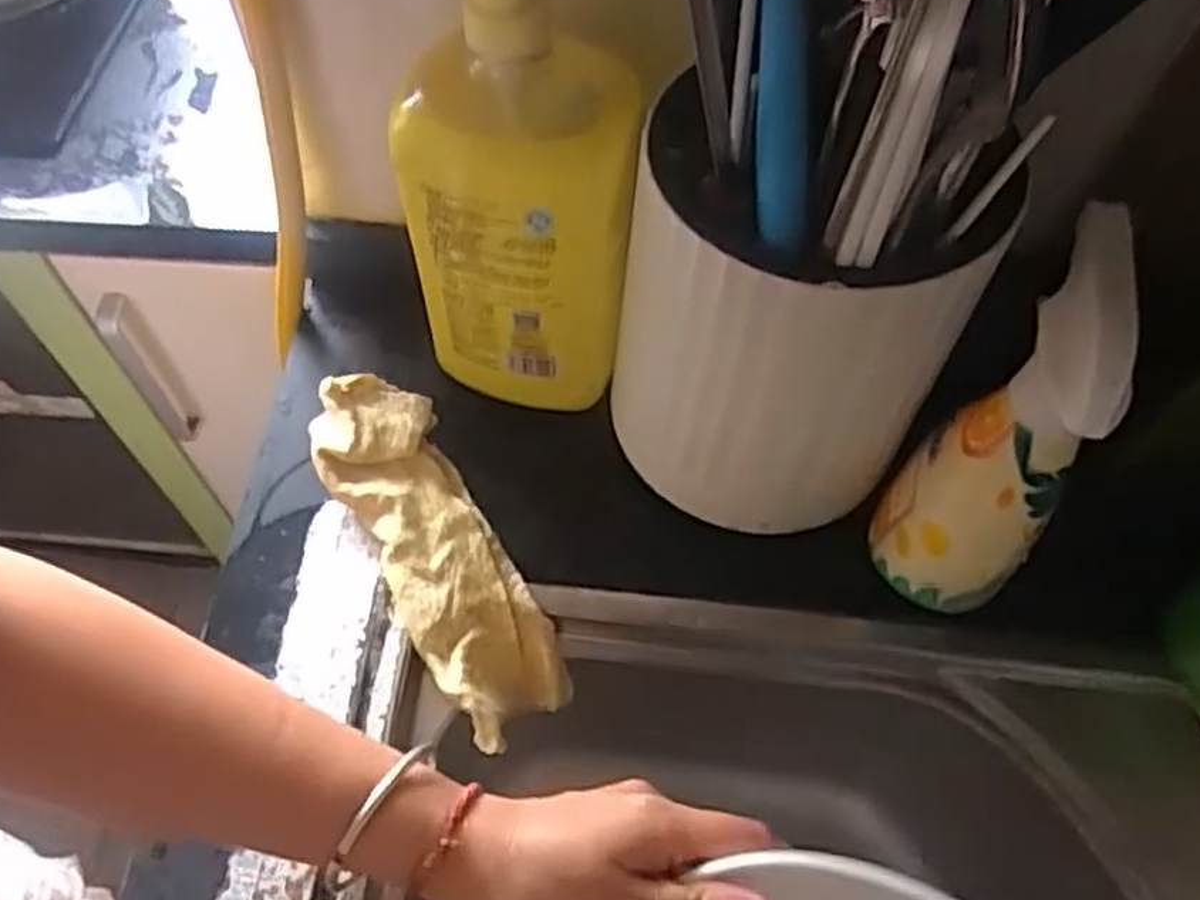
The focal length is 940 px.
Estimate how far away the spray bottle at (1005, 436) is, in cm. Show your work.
Opposite edges: (1131, 220), (878, 576)
Physical size ≈ 18.9 cm
Apparent size = √((1131 - 878)² + (576 - 220)²) = 437 px
Distance = focal length · physical size / apparent size = 940 · 18.9 / 437 = 40.7 cm
